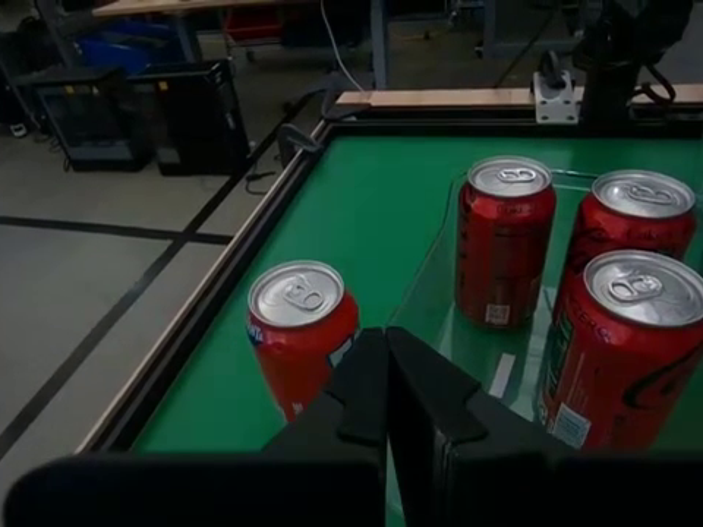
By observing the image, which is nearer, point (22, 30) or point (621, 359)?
point (621, 359)

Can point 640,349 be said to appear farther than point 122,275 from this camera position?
No

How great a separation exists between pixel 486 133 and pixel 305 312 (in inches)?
19.67

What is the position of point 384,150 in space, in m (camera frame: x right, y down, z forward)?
(0.046, -0.159, 0.667)

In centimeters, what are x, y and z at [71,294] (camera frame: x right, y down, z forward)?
(-116.7, 13.1, 192.0)

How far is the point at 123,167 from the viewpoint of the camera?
9.197 ft

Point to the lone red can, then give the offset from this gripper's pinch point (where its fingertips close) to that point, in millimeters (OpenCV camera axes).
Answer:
(299, 330), offset (-34, 15, 143)

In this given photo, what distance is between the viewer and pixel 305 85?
342.5 centimetres

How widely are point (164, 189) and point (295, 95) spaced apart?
123.0 centimetres

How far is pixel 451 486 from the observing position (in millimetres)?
59

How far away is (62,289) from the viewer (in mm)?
1953

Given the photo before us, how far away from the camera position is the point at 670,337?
21.9cm

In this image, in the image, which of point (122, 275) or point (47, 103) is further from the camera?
point (47, 103)

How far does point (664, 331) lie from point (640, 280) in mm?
29

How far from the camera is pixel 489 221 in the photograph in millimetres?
317

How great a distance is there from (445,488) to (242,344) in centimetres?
37.0

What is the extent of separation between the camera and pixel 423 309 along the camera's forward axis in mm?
408

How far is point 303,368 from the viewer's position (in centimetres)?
25.9
